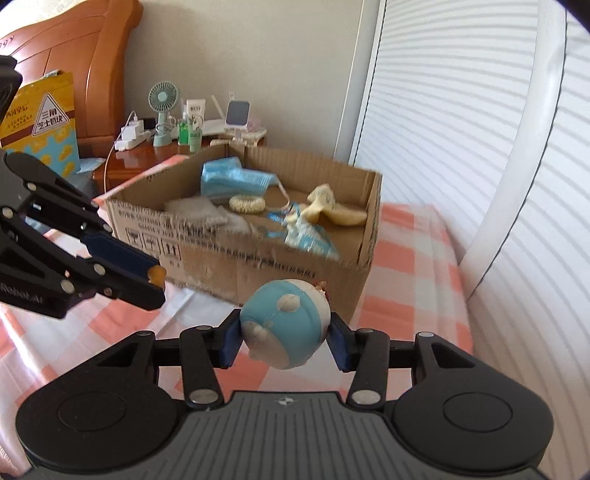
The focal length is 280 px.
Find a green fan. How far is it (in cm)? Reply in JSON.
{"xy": [162, 107], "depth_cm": 70.9}
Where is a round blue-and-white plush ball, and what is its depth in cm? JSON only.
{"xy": [284, 325], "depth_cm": 11.5}
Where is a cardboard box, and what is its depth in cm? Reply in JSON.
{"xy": [258, 259], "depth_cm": 20.3}
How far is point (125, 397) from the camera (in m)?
0.049
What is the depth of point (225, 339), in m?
0.100
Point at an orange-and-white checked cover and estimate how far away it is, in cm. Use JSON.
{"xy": [406, 266], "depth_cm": 31.7}
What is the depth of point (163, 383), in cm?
17.5
